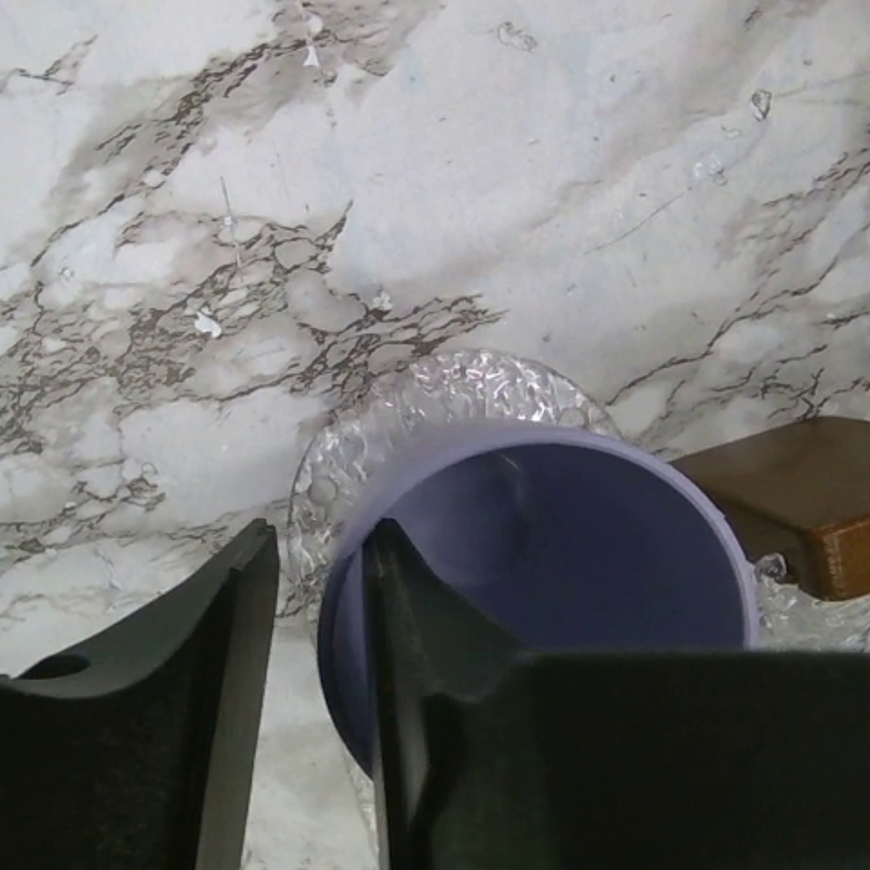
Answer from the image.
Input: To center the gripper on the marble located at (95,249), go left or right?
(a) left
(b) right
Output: a
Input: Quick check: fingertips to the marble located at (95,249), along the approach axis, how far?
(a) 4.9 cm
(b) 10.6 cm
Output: b
